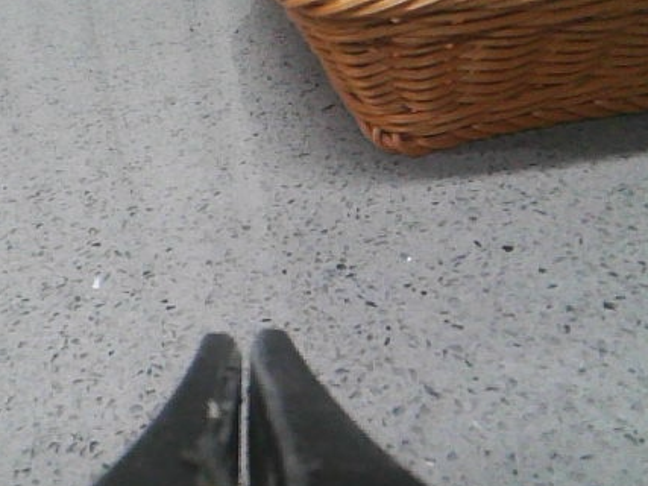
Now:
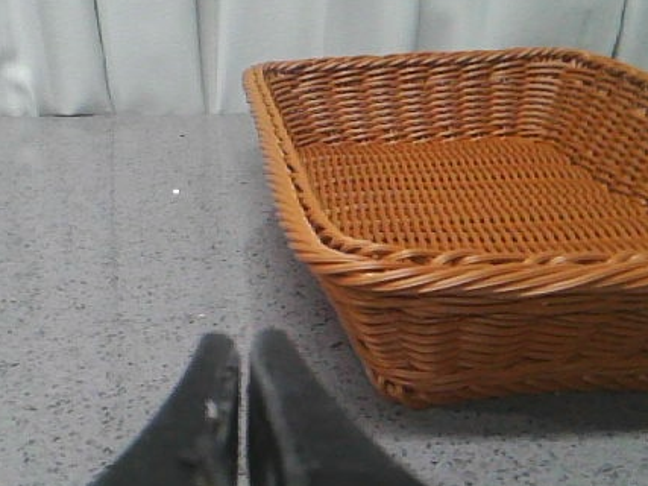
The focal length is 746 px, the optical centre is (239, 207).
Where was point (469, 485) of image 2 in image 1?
[473, 219]
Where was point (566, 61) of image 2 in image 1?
out of view
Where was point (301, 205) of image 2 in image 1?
out of view
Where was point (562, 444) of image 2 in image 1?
[573, 170]
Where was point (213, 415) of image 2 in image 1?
on the gripper
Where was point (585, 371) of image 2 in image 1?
[597, 93]
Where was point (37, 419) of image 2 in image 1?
[17, 210]
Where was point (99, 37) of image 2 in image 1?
out of view
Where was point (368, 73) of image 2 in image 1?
out of view
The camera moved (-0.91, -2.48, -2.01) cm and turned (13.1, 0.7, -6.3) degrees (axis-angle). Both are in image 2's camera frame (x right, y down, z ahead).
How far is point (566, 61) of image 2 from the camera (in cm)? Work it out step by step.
Same point in image 1: out of view, so can't triangulate
Depth by eye ≈ 51.2 cm
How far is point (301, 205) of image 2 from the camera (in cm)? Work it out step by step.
Same point in image 1: out of view, so can't triangulate
Depth by eye ≈ 26.3 cm
